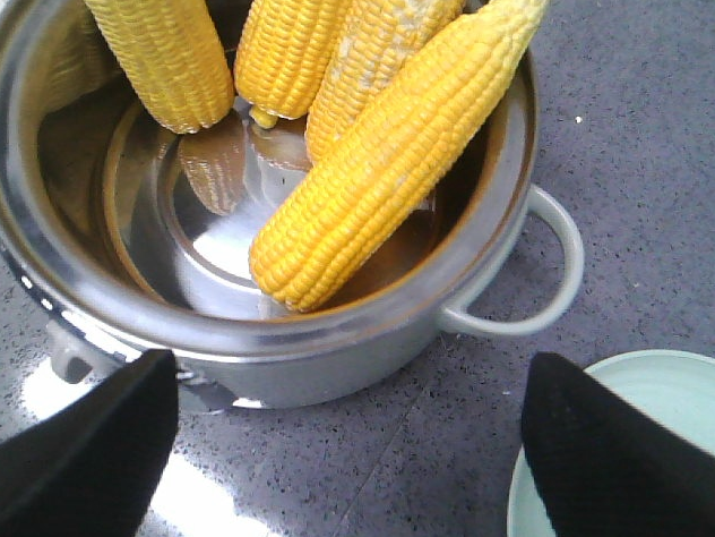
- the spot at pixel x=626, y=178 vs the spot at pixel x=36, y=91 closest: the spot at pixel x=36, y=91
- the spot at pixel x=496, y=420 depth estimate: 13 inches
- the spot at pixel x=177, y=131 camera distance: 12 inches
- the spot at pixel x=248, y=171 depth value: 13 inches
